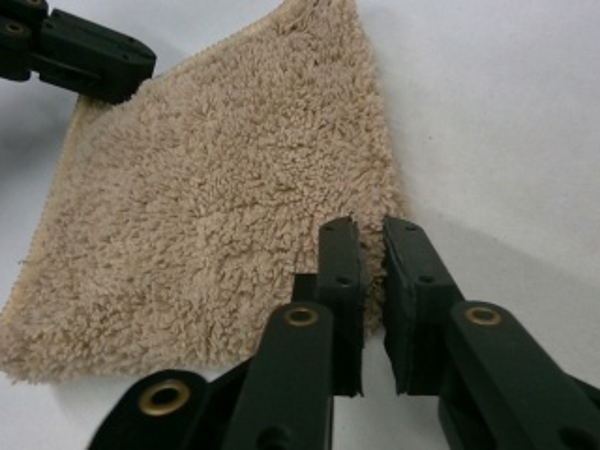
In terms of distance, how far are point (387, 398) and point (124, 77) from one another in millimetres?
160

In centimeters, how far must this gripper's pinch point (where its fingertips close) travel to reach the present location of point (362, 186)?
1.8

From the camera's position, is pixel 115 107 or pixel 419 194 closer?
pixel 419 194

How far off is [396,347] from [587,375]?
0.049 metres

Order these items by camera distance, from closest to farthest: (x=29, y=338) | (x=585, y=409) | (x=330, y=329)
(x=585, y=409)
(x=330, y=329)
(x=29, y=338)

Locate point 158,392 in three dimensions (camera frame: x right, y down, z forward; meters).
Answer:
(-0.020, 0.024, 0.059)

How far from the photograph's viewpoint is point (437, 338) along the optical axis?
0.070 metres

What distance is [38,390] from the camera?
0.475 feet

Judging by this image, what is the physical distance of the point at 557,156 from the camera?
112 mm

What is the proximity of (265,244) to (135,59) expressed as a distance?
113 mm

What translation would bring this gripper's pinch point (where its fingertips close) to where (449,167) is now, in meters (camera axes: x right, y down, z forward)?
(0.028, -0.024, 0.012)

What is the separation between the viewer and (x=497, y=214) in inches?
4.37

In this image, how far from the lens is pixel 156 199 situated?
0.154 metres

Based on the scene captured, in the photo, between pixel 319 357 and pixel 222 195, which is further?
pixel 222 195

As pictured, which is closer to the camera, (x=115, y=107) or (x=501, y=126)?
(x=501, y=126)

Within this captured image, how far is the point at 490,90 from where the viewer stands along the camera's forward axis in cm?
13.0

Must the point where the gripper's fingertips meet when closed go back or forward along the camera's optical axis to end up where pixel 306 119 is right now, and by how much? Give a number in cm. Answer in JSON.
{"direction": "forward", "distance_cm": 3.3}

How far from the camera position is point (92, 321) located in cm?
12.4

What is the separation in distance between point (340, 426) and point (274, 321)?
0.169ft

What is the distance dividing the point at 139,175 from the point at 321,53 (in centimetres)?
8.7

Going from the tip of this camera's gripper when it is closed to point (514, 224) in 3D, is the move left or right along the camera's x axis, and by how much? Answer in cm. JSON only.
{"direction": "right", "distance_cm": 4.1}

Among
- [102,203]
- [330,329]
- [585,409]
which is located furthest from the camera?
[102,203]

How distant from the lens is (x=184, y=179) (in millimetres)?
153

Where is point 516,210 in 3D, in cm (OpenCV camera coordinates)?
(6.1, -0.4, 10.9)

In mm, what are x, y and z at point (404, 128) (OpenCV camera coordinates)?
(35, -32, 134)

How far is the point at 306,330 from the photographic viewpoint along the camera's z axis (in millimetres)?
65

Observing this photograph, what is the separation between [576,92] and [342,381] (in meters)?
0.112
